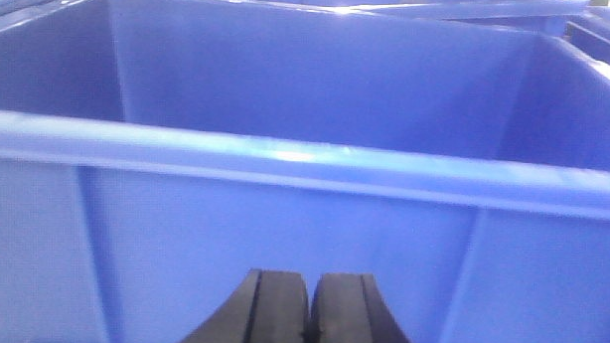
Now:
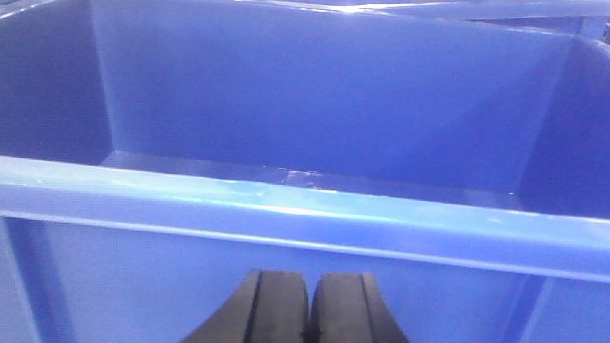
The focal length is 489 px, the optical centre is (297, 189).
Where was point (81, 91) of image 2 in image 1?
[101, 82]
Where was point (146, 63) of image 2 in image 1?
[157, 57]
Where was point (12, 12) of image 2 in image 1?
[46, 12]
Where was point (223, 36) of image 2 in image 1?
[227, 33]
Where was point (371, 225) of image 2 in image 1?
[356, 167]
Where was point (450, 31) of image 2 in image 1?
[429, 29]
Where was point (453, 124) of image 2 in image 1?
[433, 112]
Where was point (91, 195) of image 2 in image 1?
[148, 146]
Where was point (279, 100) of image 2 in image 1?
[277, 91]
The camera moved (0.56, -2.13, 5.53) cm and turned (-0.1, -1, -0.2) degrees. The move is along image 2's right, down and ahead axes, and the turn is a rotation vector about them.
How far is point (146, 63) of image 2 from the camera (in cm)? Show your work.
Match in image 1: (157, 57)
Lens distortion: small
Without the rotation = (157, 57) rotated by (0.1, 1, 0.2) degrees = (167, 56)
Shift in x = 167 - 146 = 21 px
Pixels from centre = 167 - 297 = -130 px
Depth = (focal length * move right - pixels from centre * move ahead) / shift = (489 * 0.56 - (-130) * 5.53) / 21 = (273.84 - (-718.9)) / 21 = 992.74 / 21 = 47.3 cm
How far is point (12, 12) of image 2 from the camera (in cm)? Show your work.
Match in image 1: (46, 12)
Lens distortion: small
Without the rotation = (46, 12) rotated by (0.1, 1, 0.2) degrees = (57, 12)
Shift in x = 57 - 12 = 45 px
Pixels from centre = 57 - 297 = -240 px
Depth = (focal length * move right - pixels from centre * move ahead) / shift = (489 * 0.56 - (-240) * 5.53) / 45 = (273.84 - (-1327.2)) / 45 = 1601.04 / 45 = 35.6 cm
